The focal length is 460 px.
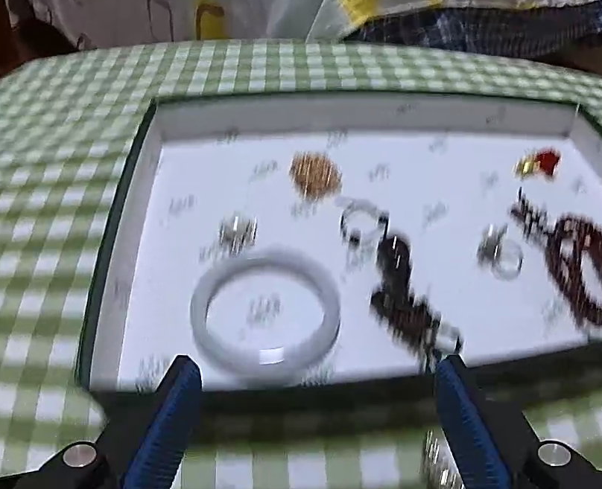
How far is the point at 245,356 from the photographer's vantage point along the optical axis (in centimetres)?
19.2

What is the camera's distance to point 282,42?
0.484 metres

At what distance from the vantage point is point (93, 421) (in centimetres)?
17.3

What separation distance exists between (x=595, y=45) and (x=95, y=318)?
72.34 inches

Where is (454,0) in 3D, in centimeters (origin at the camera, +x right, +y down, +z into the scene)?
(22.8, -37.0, 59.5)

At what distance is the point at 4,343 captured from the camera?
0.646ft

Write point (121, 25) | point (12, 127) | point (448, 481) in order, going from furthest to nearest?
point (121, 25) → point (12, 127) → point (448, 481)

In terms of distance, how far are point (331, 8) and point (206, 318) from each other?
1.319 ft

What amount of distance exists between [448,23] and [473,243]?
0.504 m

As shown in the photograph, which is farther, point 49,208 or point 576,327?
point 49,208

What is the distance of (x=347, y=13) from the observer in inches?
18.67

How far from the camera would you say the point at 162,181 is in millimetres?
280

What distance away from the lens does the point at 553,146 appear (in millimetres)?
319

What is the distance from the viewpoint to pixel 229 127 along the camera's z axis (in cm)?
30.8

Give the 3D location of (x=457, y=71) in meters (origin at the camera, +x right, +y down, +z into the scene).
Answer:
(0.165, -0.185, 0.443)

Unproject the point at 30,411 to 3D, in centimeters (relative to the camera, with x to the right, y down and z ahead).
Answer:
(-12.4, 7.5, 17.3)

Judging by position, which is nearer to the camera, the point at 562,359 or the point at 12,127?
the point at 562,359

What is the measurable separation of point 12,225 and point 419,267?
0.821ft

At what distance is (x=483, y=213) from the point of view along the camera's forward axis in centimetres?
26.3

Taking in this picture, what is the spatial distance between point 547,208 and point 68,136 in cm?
36.4

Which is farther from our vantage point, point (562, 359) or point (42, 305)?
point (42, 305)

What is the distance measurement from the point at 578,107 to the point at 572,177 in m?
0.068

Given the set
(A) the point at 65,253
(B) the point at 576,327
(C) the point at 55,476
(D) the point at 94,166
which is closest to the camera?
(C) the point at 55,476
